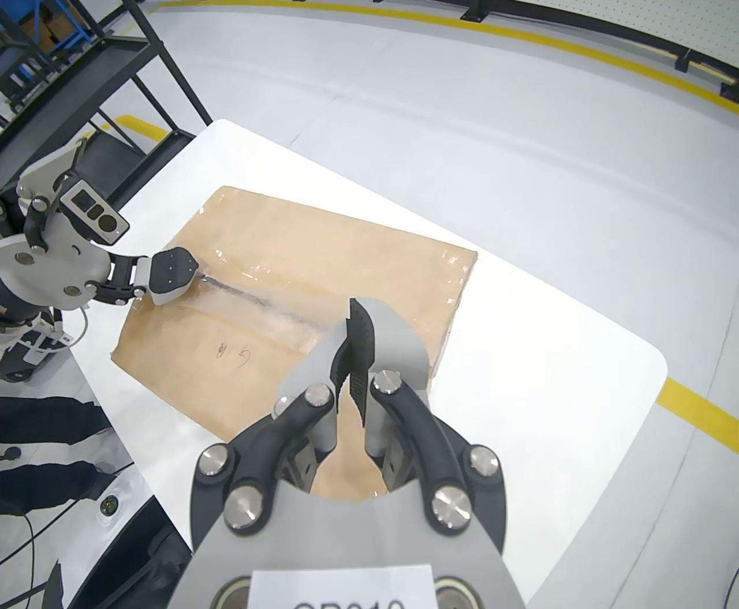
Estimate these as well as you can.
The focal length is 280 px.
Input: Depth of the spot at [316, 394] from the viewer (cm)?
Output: 8.0 cm
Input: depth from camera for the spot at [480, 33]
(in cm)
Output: 143.2 cm
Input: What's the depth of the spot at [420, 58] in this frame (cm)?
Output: 140.4 cm
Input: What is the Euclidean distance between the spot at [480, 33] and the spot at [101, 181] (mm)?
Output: 2173 mm
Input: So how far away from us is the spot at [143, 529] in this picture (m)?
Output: 0.603 m
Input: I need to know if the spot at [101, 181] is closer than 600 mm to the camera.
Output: no
